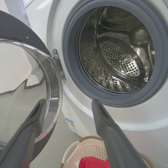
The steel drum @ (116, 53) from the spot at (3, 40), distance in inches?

Around 20.4 in

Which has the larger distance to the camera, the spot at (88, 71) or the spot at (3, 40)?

The spot at (88, 71)

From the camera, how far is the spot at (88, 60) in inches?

Around 24.0 in

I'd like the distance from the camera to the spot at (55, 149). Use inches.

Around 23.2 in

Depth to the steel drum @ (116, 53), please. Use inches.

Around 24.2 in

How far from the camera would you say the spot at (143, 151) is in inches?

Around 14.9 in

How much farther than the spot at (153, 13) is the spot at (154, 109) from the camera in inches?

Around 3.7 in

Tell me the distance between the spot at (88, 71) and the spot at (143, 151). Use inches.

Around 13.9 in

